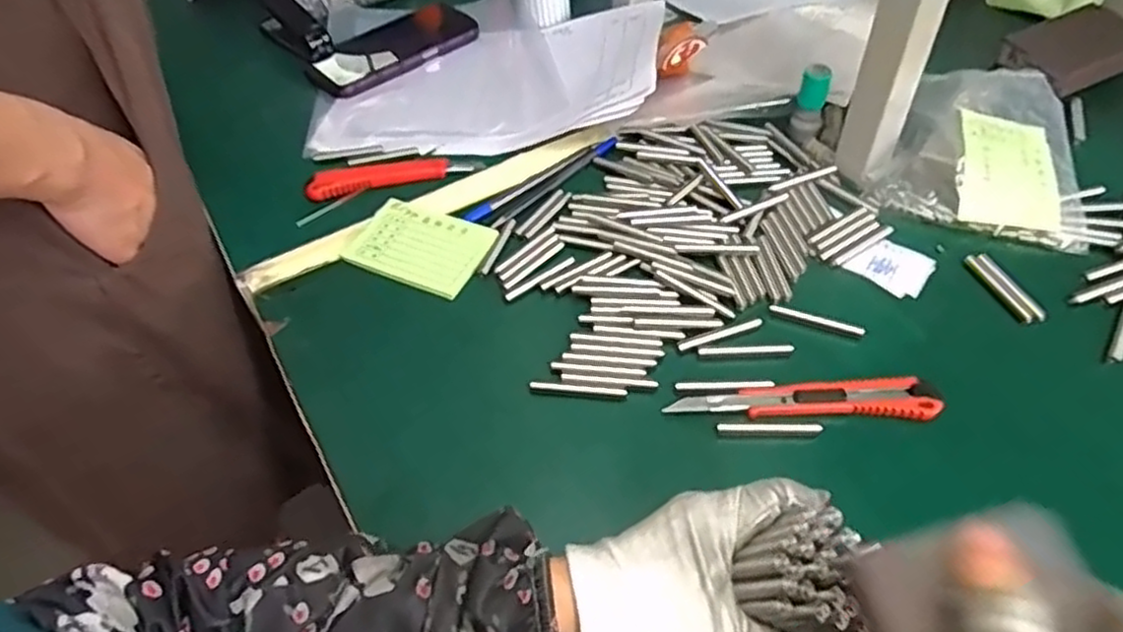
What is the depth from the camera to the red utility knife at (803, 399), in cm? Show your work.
Edge pixels: (672, 403), (944, 403)
Actual span parallel to the image plane ≈ 15.9 cm
Apparent span = 944 - 672 = 272 px
Focal length ≈ 710 px
Distance = focal length * actual span / apparent span = 710 * 15.9 / 272 = 41.5 cm
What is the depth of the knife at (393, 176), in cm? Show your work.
Edge pixels: (306, 196), (481, 162)
Actual span parallel to the image plane ≈ 14.2 cm
Apparent span = sqrt((481 - 306)^2 + (196 - 162)^2) = 178 px
Distance = focal length * actual span / apparent span = 710 * 14.2 / 178 = 56.6 cm
